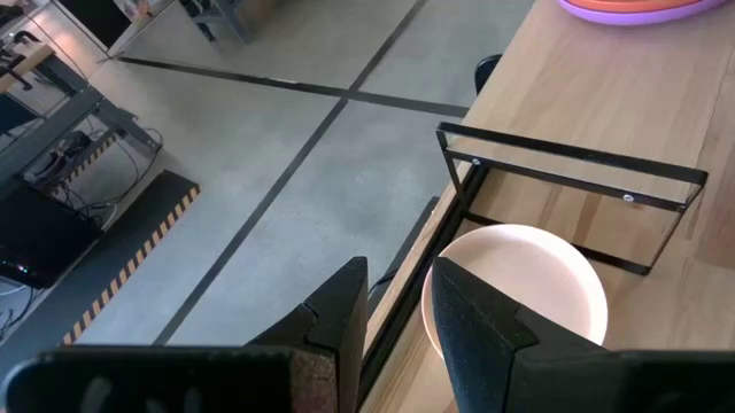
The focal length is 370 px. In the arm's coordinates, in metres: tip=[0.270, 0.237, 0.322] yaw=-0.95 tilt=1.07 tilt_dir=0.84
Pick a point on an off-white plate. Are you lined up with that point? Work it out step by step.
Off-white plate: at (517, 256)
Spot straight below the gripper: (492, 401)
Error right in the image ~ 0.047 m
Error up in the image ~ 0.179 m
Image right, in the arm's axes = (cos(yaw), sin(yaw)) = (cos(-0.95), sin(-0.95)) = (0.582, -0.813)
Image up, in the arm's axes = (-sin(yaw), cos(yaw)) = (0.813, 0.582)
Move = error right * image right + error up * image up = 0.047 * (0.582, -0.813) + 0.179 * (0.813, 0.582) = (0.173, 0.066) m
Goal = tip + move = (0.270, 0.237) + (0.173, 0.066) = (0.443, 0.303) m
Length of the move = sqrt(0.173**2 + 0.066**2) = 0.185 m
Lined up (within 0.02 m)? 0.185 >= 0.02, so no
